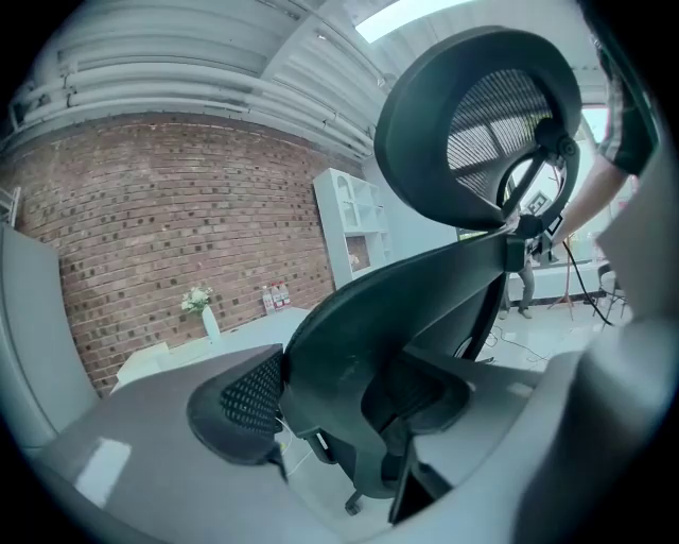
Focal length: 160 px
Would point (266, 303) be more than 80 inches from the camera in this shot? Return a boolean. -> false
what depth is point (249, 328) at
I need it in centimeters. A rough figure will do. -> about 94 centimeters
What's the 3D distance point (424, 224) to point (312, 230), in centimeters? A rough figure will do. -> about 163 centimeters
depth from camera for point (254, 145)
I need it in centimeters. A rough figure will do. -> about 115 centimeters
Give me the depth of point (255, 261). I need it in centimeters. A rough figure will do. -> about 115 centimeters
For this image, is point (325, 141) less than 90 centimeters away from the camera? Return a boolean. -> false
